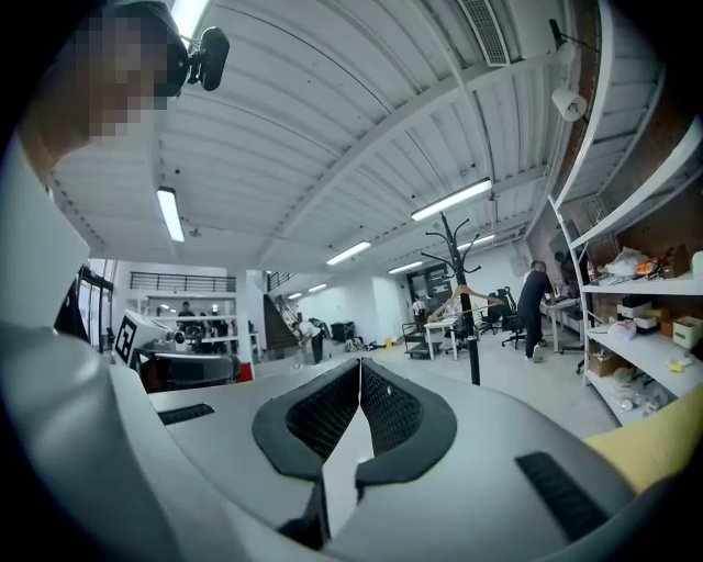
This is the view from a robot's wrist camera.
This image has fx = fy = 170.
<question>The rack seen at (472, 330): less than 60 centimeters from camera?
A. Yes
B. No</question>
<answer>B</answer>
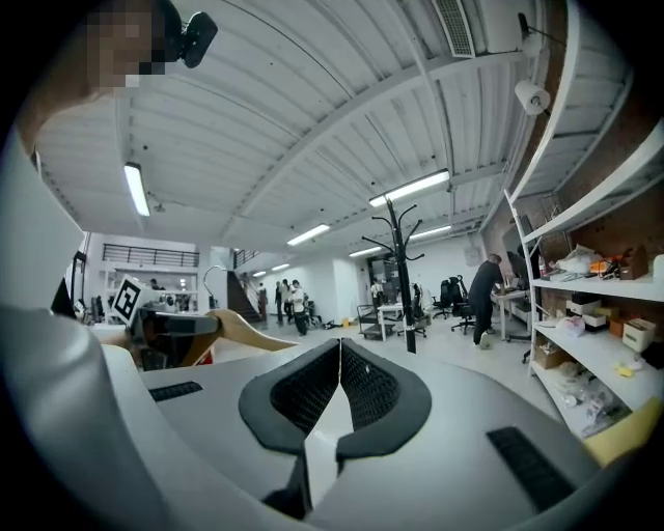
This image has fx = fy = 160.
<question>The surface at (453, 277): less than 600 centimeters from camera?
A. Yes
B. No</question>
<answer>A</answer>
